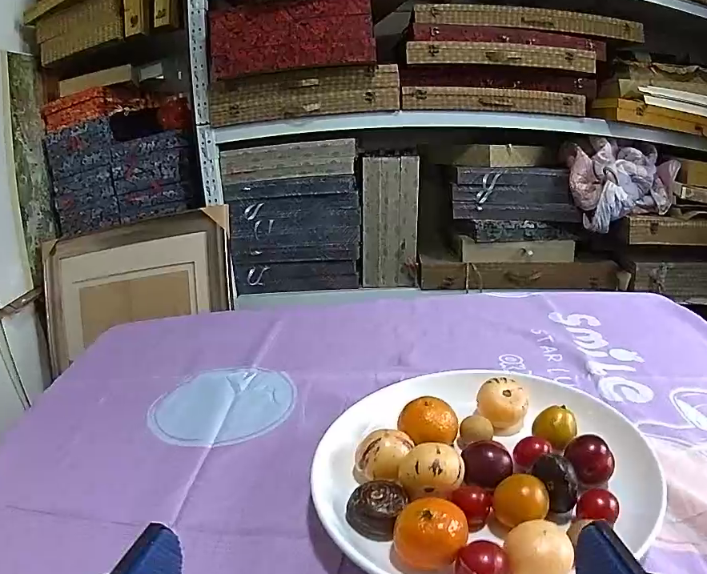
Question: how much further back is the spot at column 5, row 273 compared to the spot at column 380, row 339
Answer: 0.65 meters

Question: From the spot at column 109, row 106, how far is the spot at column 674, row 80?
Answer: 1.83 meters

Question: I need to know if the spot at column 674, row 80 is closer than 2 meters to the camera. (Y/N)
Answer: Y

